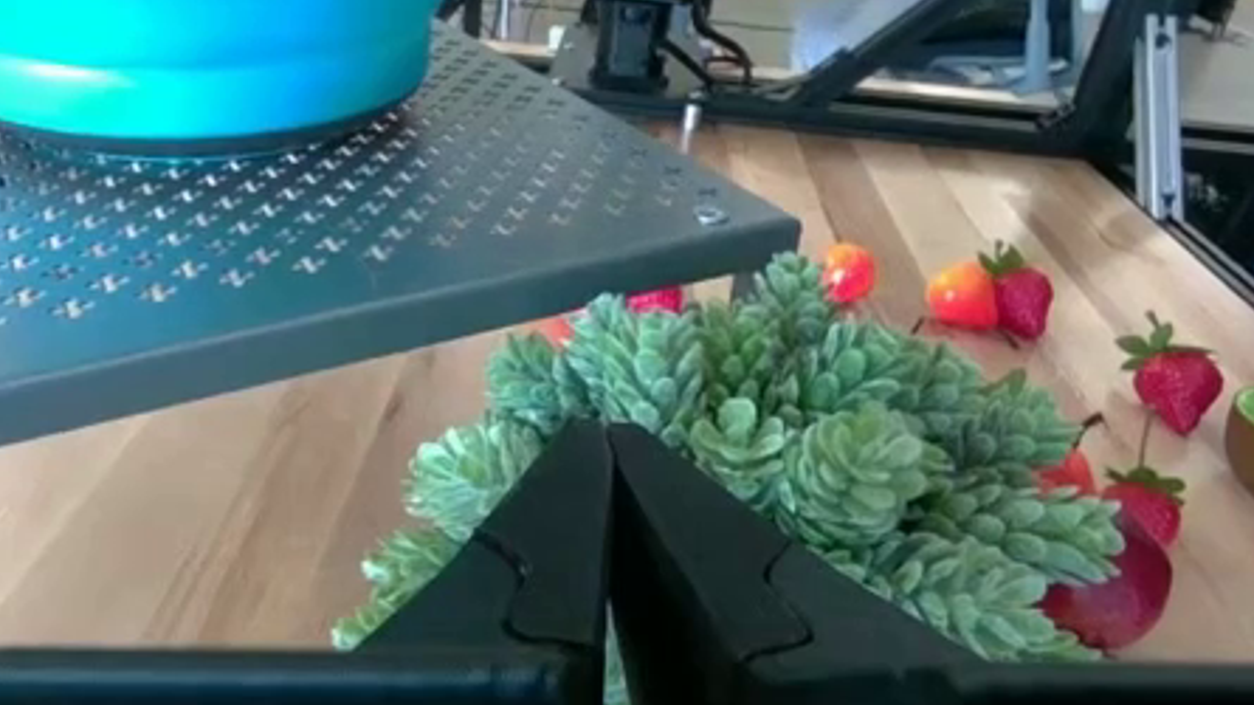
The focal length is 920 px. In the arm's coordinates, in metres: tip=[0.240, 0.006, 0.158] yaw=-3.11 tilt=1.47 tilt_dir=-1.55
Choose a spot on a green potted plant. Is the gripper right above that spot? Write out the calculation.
Green potted plant: pixel (796, 441)
Where the gripper would land: below the image
Gap right in the image ~ 0.042 m
Gap up in the image ~ 0.048 m
Image right, in the arm's axes = (cos(yaw), sin(yaw)) = (cos(-3.11), sin(-3.11)) = (-1.000, -0.032)
Image up, in the arm's axes = (-sin(yaw), cos(yaw)) = (0.032, -1.000)
Move = gap right * image right + gap up * image up = 0.042 * (-1.000, -0.032) + 0.048 * (0.032, -1.000) = (-0.040, -0.049) m
Target = tip + move = (0.240, 0.006) + (-0.040, -0.049) = (0.200, -0.043) m
Length of the move = sqrt((-0.040)**2 + (-0.049)**2) = 0.063 m
Lined up (within 0.02 m)? 0.063 >= 0.02, so no
